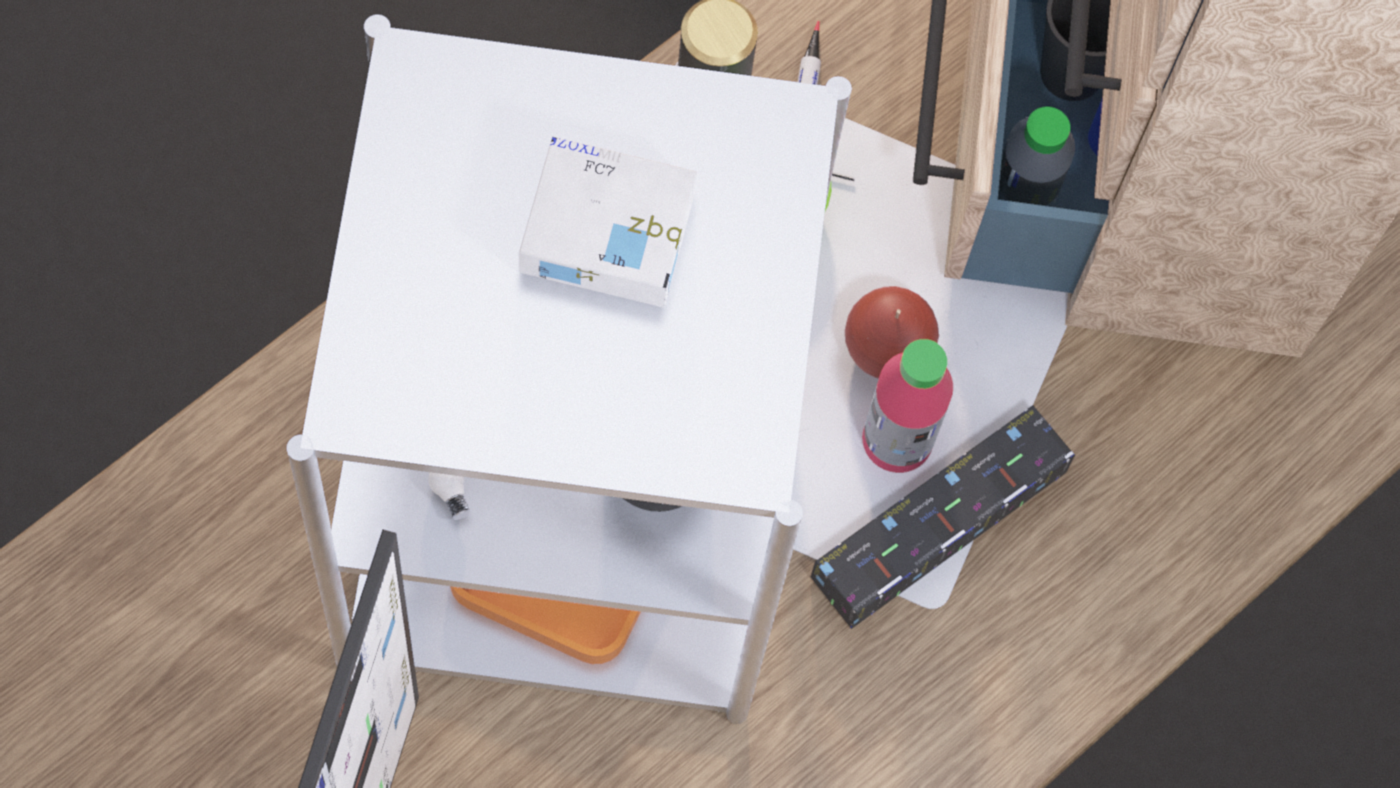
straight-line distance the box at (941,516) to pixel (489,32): 137 centimeters.
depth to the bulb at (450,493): 178 centimeters.
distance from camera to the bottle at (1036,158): 204 centimeters.
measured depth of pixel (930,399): 194 centimeters.
